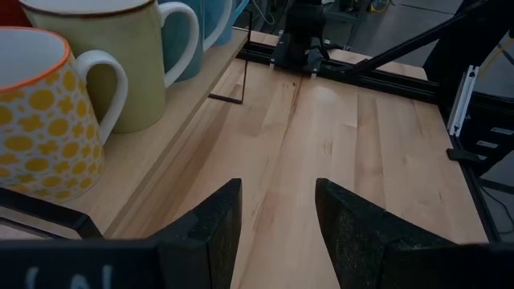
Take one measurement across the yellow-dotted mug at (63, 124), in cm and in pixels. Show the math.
Real size ~ 11.7 cm
Edges: (63, 38), (63, 200)
Size in the image = 200 - 38 = 162 px
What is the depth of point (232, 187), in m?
0.095
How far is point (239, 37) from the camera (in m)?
0.442
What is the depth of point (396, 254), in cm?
5.5
